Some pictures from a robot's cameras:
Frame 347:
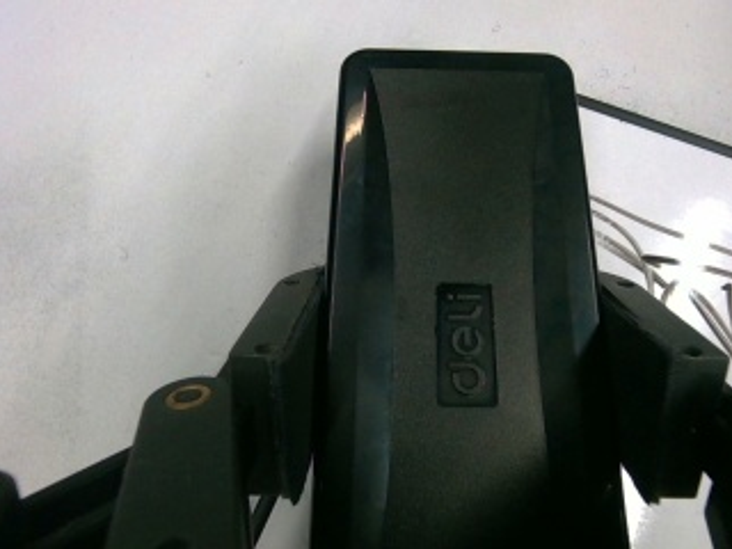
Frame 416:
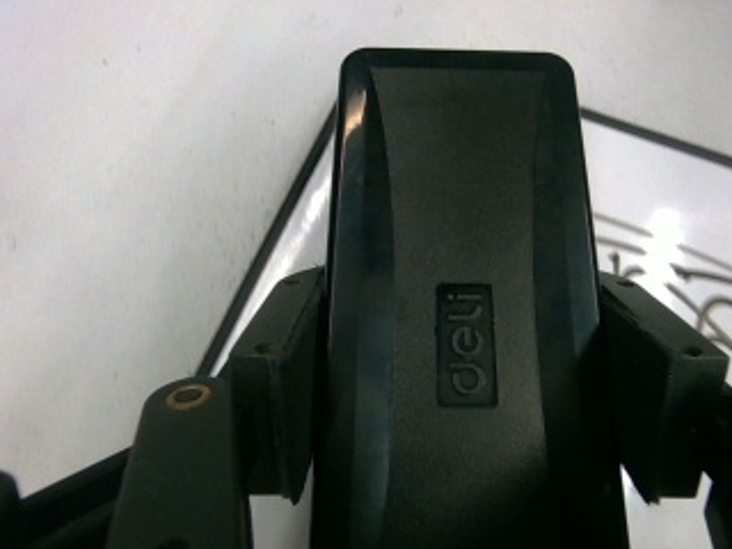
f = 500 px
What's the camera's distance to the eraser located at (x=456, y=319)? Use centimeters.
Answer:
7.7
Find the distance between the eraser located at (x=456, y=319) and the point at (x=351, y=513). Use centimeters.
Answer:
3.2
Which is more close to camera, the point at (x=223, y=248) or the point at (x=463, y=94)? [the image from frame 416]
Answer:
point at (x=463, y=94)
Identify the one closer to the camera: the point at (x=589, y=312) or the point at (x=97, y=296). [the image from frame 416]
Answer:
point at (x=589, y=312)
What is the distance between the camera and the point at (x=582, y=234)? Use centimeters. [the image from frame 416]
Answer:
8.0
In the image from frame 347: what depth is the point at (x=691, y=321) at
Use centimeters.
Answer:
10.9
